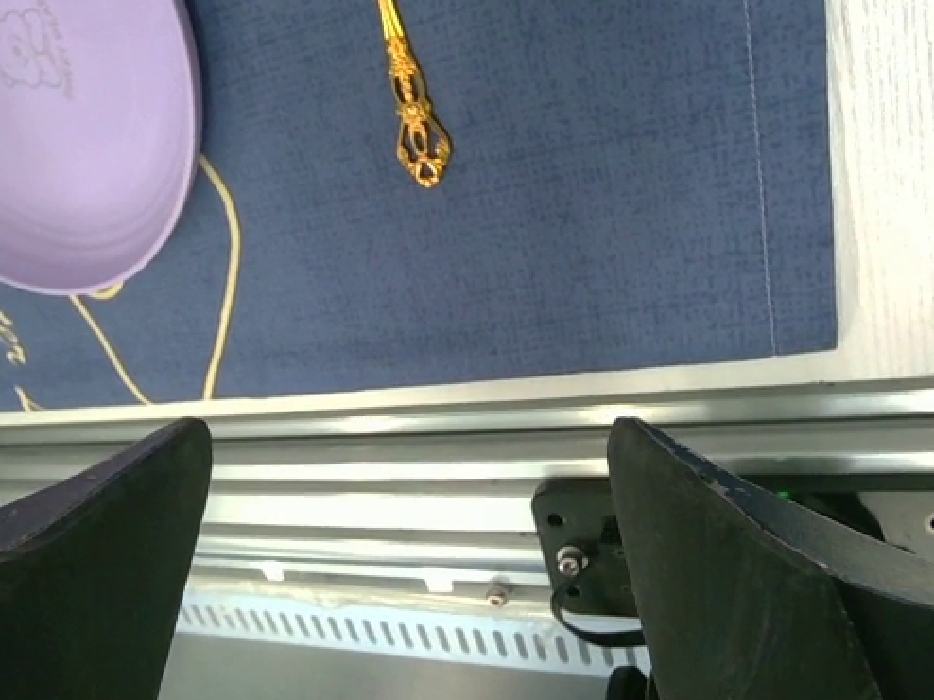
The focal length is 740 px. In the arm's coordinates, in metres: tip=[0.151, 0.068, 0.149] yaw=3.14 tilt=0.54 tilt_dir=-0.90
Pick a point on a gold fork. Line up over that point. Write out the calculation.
Gold fork: pixel (422, 144)
Spot straight below the gripper: (546, 223)
Gap right in the picture ~ -0.046 m
Gap up in the picture ~ 0.025 m
Picture right, in the arm's axes = (cos(yaw), sin(yaw)) = (cos(3.14), sin(3.14)) = (-1.000, 0.002)
Picture up, in the arm's axes = (-sin(yaw), cos(yaw)) = (-0.002, -1.000)
Move = gap right * picture right + gap up * picture up = -0.046 * (-1.000, 0.002) + 0.025 * (-0.002, -1.000) = (0.046, -0.025) m
New position = tip + move = (0.151, 0.068) + (0.046, -0.025) = (0.197, 0.043) m
Length of the move = sqrt(0.046**2 + (-0.025)**2) = 0.052 m
Lined up already (within 0.02 m)? 0.052 >= 0.02, so no
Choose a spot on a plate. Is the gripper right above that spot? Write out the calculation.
Plate: pixel (12, 69)
Spot straight below the gripper: (546, 223)
Gap right in the picture ~ -0.231 m
Gap up in the picture ~ 0.043 m
Picture right, in the arm's axes = (cos(yaw), sin(yaw)) = (cos(3.14), sin(3.14)) = (-1.000, 0.002)
Picture up, in the arm's axes = (-sin(yaw), cos(yaw)) = (-0.002, -1.000)
Move = gap right * picture right + gap up * picture up = -0.231 * (-1.000, 0.002) + 0.043 * (-0.002, -1.000) = (0.231, -0.043) m
New position = tip + move = (0.151, 0.068) + (0.231, -0.043) = (0.382, 0.025) m
Length of the move = sqrt(0.231**2 + (-0.043)**2) = 0.235 m
Lined up (within 0.02 m)? 0.235 >= 0.02, so no
